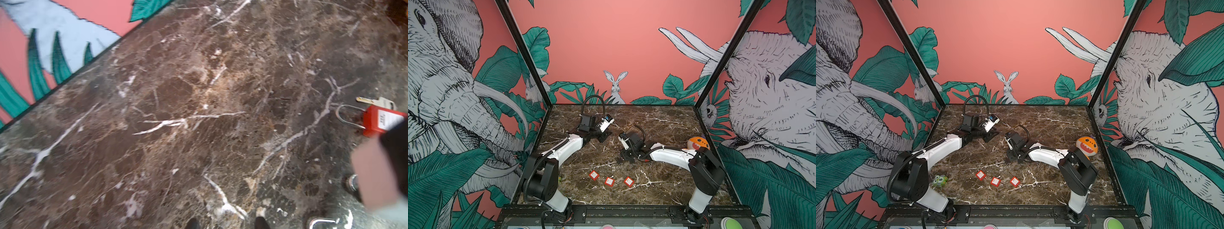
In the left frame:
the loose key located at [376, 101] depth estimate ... 11.0 in
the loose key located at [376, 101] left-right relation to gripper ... right
